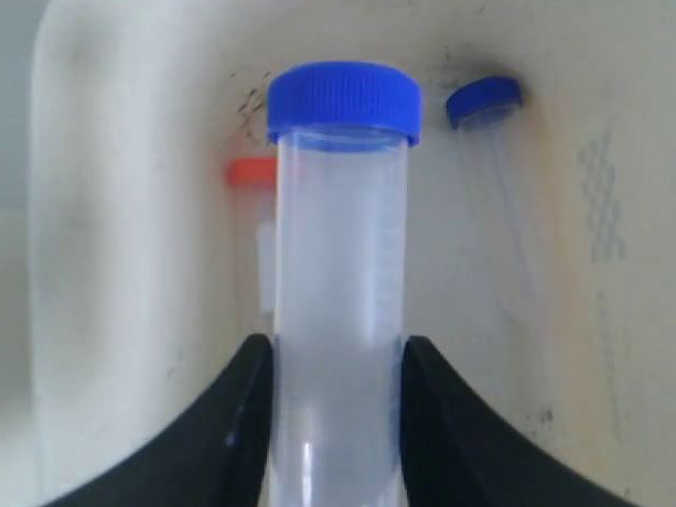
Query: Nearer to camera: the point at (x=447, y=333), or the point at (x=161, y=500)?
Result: point at (x=161, y=500)
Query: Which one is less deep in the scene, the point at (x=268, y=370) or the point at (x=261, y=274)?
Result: point at (x=268, y=370)
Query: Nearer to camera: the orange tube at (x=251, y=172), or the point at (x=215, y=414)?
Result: point at (x=215, y=414)
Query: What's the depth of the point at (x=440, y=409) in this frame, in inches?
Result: 3.4
